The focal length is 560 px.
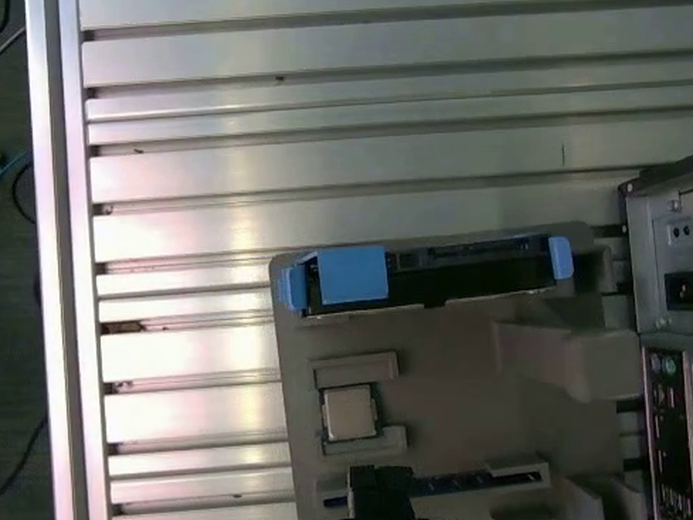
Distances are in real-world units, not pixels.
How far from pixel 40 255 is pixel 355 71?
246 mm

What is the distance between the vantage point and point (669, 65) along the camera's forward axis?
39.7cm

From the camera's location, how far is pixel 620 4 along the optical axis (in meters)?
0.402

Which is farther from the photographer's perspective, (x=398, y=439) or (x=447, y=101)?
(x=447, y=101)

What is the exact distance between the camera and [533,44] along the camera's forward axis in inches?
15.53

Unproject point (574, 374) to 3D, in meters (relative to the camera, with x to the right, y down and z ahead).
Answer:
(0.096, 0.048, 0.236)

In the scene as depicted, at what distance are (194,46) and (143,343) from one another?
0.206 m

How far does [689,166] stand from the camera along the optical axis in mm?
310

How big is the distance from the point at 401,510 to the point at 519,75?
1.110ft

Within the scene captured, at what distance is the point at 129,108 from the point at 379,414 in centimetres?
26.5

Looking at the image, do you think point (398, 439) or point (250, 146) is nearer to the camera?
point (398, 439)

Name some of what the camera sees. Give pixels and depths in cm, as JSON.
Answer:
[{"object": "grey fixture", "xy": [458, 384], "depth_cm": 36.8}, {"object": "slatted worktop", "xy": [359, 84], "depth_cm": 39.0}]

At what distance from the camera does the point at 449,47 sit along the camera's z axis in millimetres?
392

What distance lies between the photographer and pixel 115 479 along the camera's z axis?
14.40 inches

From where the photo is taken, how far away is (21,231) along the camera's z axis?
1.196 meters

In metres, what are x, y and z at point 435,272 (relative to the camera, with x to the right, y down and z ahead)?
(0.035, 0.005, 0.224)

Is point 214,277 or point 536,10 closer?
point 214,277

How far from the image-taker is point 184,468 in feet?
1.206
